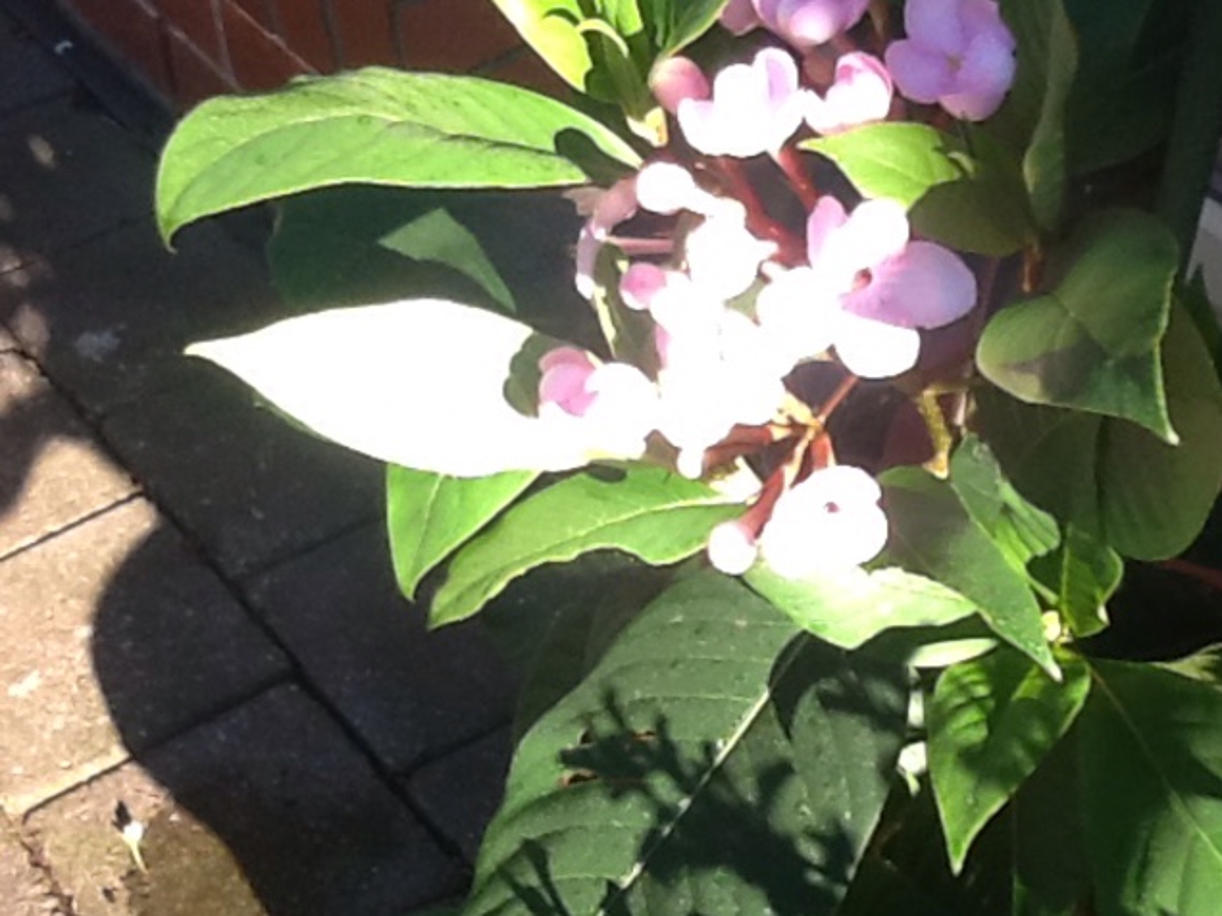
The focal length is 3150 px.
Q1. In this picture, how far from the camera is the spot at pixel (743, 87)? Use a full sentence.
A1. The spot at pixel (743, 87) is at a depth of 71.5 centimeters.

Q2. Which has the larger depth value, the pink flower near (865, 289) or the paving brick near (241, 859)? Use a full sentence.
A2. Comparing how far the pink flower near (865, 289) and the paving brick near (241, 859) are from the camera, the farther is the paving brick.

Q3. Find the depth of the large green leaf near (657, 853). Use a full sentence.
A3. The camera's distance to the large green leaf near (657, 853) comes out to 79.6 centimeters.

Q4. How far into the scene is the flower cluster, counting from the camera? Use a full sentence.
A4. The camera is separated from the flower cluster by 74.5 centimeters.

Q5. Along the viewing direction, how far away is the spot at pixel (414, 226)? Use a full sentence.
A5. From the lens, the spot at pixel (414, 226) is about 84.9 centimeters away.

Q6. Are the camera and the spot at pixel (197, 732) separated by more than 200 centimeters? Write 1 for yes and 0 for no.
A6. 0

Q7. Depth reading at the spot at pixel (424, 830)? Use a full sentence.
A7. The image puts the spot at pixel (424, 830) at a depth of 128.6 centimeters.

